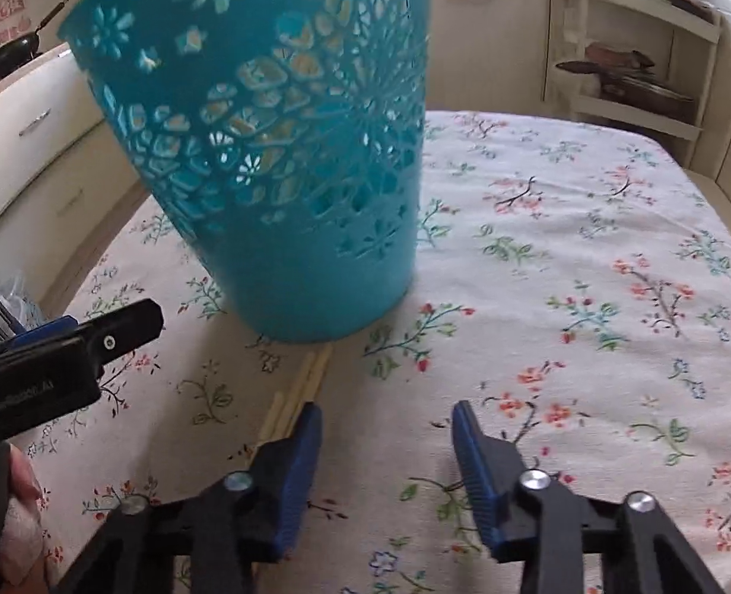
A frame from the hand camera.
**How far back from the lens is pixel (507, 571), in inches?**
It's roughly 3 inches from the lens.

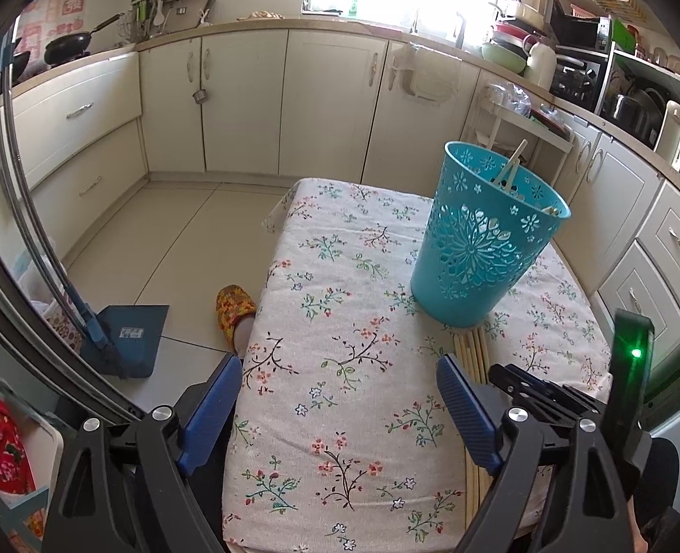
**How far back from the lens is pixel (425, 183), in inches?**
It's roughly 45 inches from the lens.

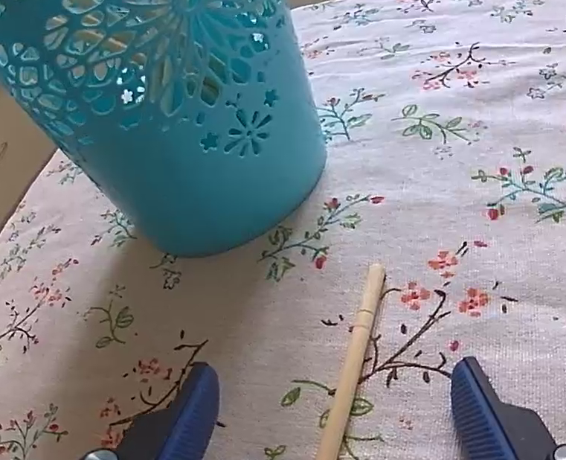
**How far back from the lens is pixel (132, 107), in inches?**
It's roughly 5 inches from the lens.

